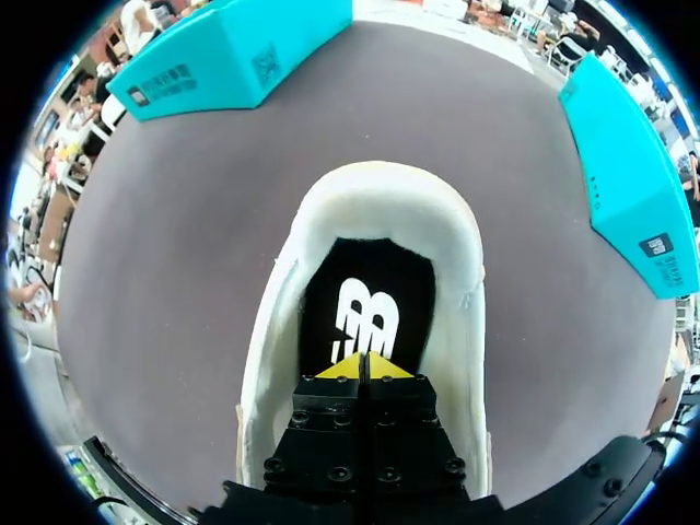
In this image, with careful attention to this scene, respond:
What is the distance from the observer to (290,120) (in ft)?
0.615

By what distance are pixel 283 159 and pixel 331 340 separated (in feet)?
0.519

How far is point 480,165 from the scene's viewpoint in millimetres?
178

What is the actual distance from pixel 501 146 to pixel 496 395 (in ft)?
0.775

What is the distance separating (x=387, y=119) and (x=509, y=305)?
0.198m

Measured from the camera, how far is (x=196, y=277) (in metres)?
0.160

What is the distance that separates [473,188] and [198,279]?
0.248 meters

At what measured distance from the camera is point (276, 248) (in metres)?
0.164

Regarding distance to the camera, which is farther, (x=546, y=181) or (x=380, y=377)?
(x=546, y=181)

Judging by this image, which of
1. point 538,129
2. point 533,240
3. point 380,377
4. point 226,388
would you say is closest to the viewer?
point 380,377

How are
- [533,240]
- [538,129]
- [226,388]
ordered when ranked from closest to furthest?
1. [226,388]
2. [533,240]
3. [538,129]

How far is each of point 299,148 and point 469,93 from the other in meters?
0.216

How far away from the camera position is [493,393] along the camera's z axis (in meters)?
0.144

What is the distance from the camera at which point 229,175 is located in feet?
0.580

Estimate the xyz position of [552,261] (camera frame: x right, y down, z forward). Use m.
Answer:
(0.175, -0.007, 0.163)

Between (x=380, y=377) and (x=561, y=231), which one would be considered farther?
(x=561, y=231)

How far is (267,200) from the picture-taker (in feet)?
0.562

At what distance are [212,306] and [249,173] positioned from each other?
0.120 metres

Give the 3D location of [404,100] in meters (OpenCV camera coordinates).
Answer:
(0.040, -0.178, 0.193)

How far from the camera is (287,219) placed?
0.552 feet

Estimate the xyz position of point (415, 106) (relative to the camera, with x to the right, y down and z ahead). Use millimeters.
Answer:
(51, -168, 191)

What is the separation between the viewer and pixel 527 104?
20.3 centimetres

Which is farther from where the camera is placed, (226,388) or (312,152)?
(312,152)
